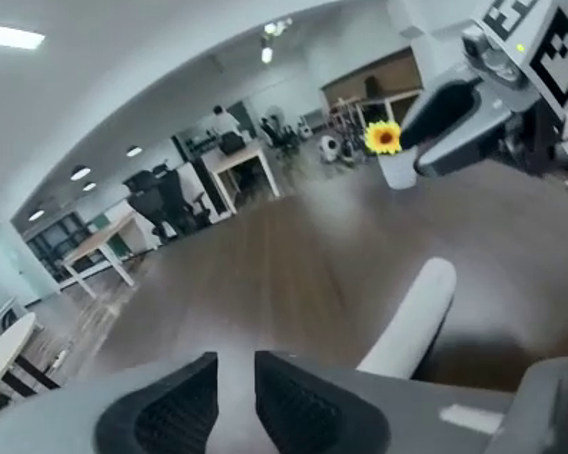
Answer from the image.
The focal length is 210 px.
Question: The spot at (x=195, y=181) farther than the towel at (x=409, y=318) by (m)?
Answer: 2.5m

Question: The spot at (x=142, y=158) farther than the spot at (x=160, y=271) by (m)?
Answer: 3.9m

Question: The spot at (x=35, y=232) farther than the spot at (x=191, y=310) by (m)?
Answer: 2.4m

